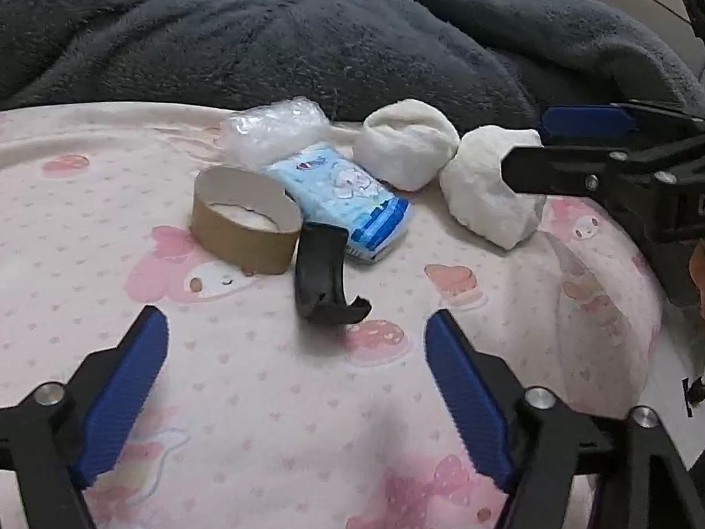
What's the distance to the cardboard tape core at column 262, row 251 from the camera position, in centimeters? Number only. 16.7
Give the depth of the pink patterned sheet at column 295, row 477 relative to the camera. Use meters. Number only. 0.111
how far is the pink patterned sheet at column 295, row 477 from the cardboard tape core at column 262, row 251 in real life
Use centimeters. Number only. 9.0
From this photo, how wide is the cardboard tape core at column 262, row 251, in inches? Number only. 1.8
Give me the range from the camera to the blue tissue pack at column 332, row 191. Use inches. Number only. 7.8
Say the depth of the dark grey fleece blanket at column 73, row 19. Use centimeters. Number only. 22.5
